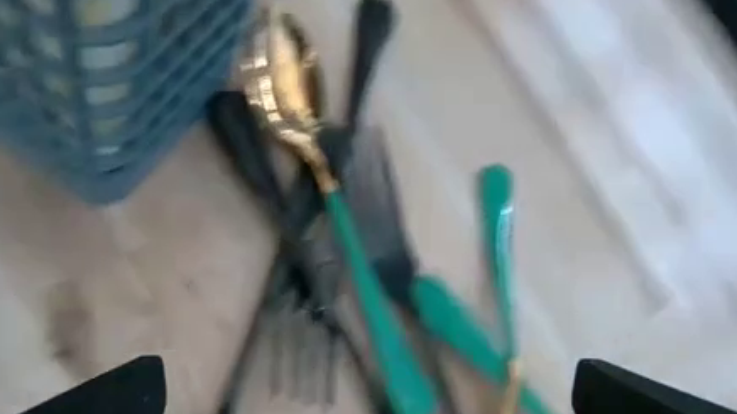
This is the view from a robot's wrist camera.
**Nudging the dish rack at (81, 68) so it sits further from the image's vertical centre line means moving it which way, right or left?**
Left.

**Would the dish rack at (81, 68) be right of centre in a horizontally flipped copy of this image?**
Yes.

